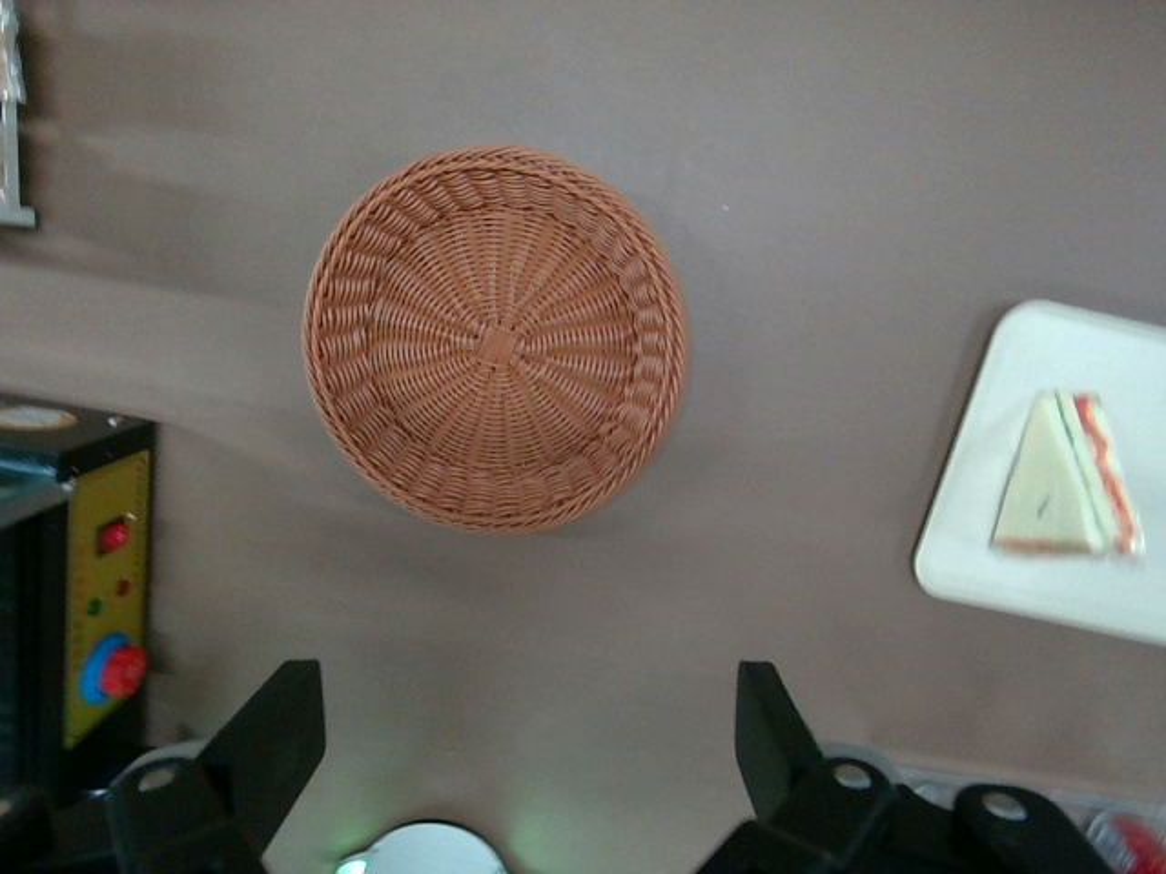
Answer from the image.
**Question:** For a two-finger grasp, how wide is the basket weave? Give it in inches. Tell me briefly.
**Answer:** Approximately 11.5 inches.

